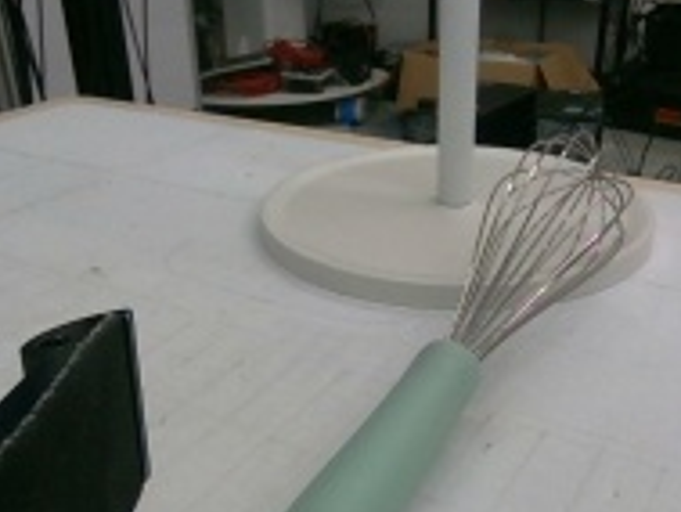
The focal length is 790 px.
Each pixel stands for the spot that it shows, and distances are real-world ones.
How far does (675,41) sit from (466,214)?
2.695 metres

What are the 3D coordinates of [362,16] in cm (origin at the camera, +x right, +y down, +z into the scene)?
(9.7, -104.1, 352.3)

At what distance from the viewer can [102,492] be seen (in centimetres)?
8.4

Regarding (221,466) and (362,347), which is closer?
(221,466)

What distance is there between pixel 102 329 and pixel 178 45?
2.697 metres

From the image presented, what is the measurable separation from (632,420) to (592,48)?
3.174 metres

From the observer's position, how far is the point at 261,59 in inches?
121.48

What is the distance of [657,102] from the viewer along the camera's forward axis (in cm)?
263.8

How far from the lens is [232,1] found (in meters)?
3.161

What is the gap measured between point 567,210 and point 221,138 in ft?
0.950

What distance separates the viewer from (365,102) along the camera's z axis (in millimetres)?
3235

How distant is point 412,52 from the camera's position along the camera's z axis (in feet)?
9.148

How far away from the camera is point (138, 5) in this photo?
8.144 ft

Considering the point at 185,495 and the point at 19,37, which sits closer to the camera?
the point at 185,495

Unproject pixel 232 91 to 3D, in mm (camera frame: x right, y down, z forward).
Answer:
(-401, -606, 2994)

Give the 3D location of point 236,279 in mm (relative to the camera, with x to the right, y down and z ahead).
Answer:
(-49, 12, 371)

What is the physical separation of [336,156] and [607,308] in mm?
257

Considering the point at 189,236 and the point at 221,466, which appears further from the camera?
the point at 189,236

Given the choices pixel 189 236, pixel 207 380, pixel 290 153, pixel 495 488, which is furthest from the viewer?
pixel 290 153

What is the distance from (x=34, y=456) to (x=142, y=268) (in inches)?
12.78

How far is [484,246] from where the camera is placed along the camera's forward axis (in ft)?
1.160

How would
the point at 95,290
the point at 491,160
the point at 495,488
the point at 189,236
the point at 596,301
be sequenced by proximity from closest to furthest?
the point at 495,488 → the point at 596,301 → the point at 95,290 → the point at 189,236 → the point at 491,160

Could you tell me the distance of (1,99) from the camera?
86.80 inches
